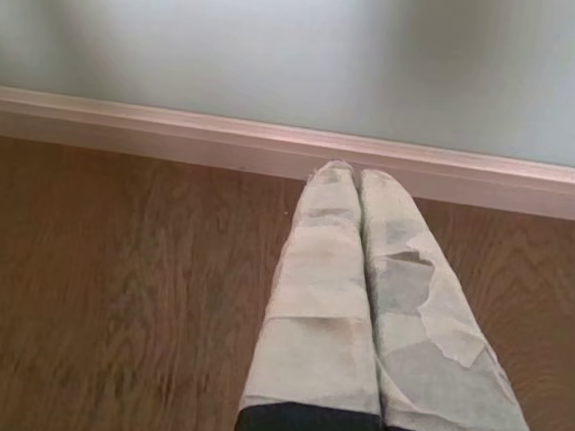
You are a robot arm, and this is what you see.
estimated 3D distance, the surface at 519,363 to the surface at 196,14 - 0.531 m
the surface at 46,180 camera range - 0.821 m
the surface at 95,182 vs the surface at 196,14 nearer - the surface at 196,14
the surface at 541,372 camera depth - 0.762 m
